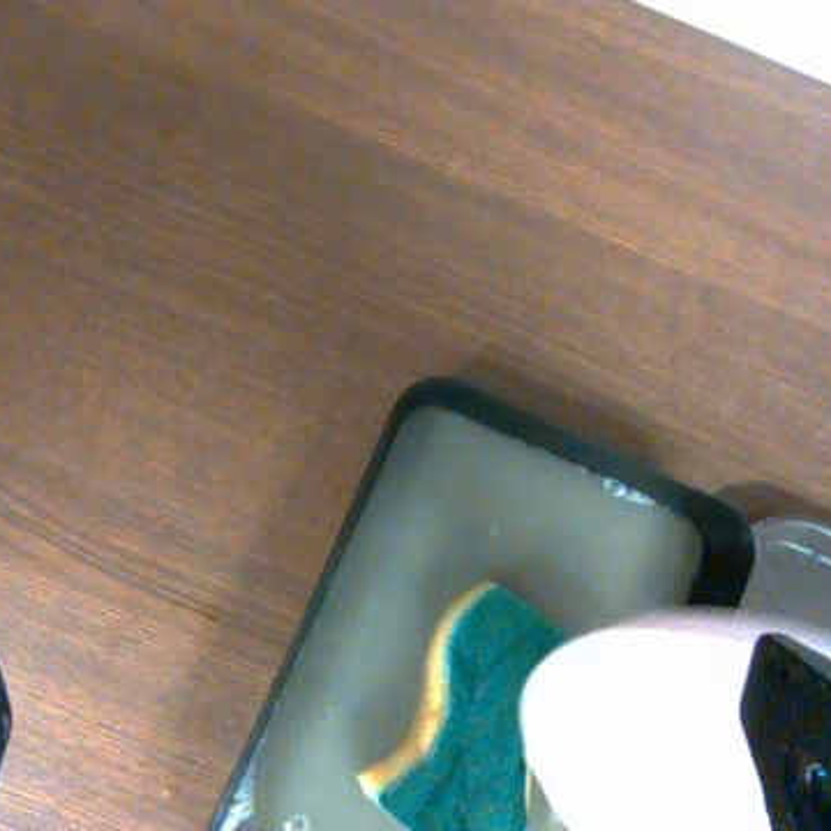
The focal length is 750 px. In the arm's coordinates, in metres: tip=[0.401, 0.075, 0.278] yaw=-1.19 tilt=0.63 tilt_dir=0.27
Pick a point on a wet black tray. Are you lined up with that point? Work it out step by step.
Wet black tray: pixel (358, 555)
Going straight down, the gripper lands at: (334, 579)
Gap right in the image ~ 0.012 m
Gap up in the image ~ 0.013 m
Image right, in the arm's axes = (cos(yaw), sin(yaw)) = (cos(-1.19), sin(-1.19)) = (0.372, -0.928)
Image up, in the arm's axes = (-sin(yaw), cos(yaw)) = (0.928, 0.372)
Move = gap right * image right + gap up * image up = 0.012 * (0.372, -0.928) + 0.013 * (0.928, 0.372) = (0.017, -0.006) m
Target = tip + move = (0.401, 0.075) + (0.017, -0.006) = (0.418, 0.069) m
Distance to move = sqrt(0.017**2 + (-0.006)**2) = 0.018 m
Lined up (within 0.02 m)? 0.018 < 0.02, so yes
